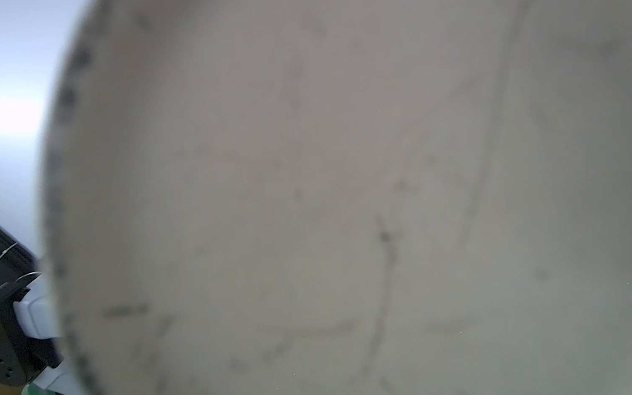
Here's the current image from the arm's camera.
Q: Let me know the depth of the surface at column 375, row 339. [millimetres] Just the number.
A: 65
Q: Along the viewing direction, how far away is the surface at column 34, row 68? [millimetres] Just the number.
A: 506
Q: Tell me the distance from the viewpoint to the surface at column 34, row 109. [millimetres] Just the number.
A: 526
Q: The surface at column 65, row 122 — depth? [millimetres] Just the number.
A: 77
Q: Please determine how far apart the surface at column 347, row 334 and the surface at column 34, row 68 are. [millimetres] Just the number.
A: 770
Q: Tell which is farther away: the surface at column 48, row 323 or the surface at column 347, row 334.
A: surface at column 48, row 323
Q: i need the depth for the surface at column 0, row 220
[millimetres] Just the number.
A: 574
